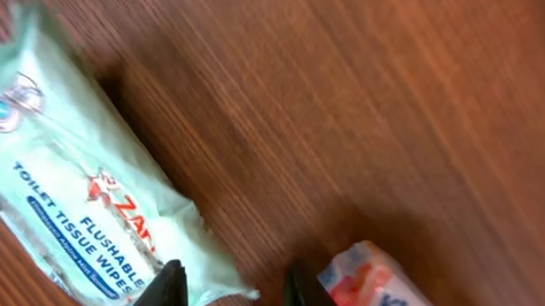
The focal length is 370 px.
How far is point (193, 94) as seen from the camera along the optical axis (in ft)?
0.503

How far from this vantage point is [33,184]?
0.108 m

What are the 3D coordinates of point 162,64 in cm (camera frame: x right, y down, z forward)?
(-4.5, -3.6, 15.0)

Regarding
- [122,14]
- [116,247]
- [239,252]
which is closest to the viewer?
[116,247]

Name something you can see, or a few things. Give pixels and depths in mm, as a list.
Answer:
- small tissue pack [388,299]: 145 mm
- wipes pack [82,211]: 113 mm

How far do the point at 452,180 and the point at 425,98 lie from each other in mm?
37

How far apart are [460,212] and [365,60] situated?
7.8cm

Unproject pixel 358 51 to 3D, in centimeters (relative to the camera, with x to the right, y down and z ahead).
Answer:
(3.4, -4.1, 15.2)

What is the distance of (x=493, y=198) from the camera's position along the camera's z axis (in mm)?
168

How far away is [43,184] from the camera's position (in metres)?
0.108

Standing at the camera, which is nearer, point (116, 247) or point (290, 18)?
point (116, 247)

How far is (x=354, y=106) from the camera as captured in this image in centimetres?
15.7

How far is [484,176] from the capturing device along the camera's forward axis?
16.6 centimetres

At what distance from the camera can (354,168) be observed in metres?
0.163

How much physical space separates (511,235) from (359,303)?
7.8cm

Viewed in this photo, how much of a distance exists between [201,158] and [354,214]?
0.071 metres

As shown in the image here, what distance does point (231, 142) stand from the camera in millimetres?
158

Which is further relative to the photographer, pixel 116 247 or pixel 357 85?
pixel 357 85
